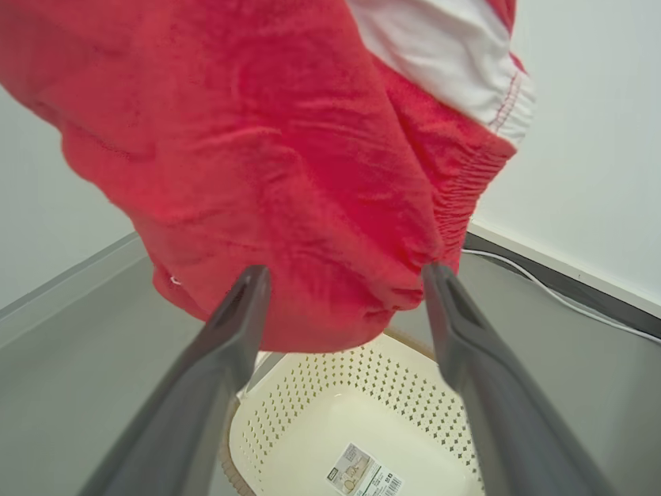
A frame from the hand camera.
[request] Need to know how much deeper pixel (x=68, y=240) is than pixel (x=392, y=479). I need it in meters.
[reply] 0.091m
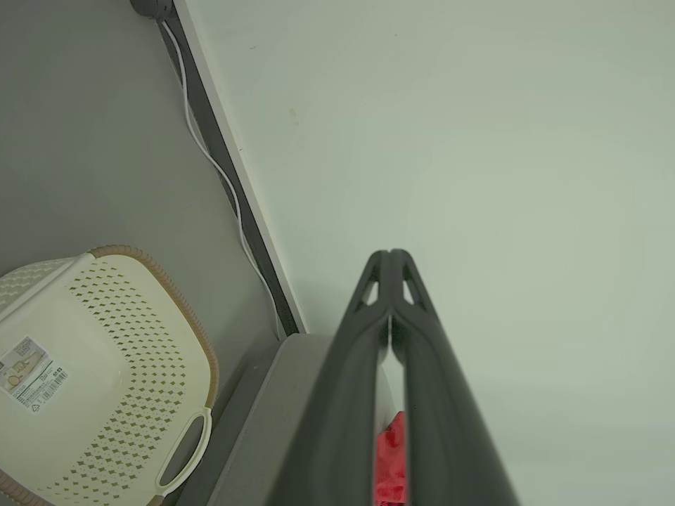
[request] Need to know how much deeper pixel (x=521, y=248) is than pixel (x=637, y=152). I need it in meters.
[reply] 0.169m
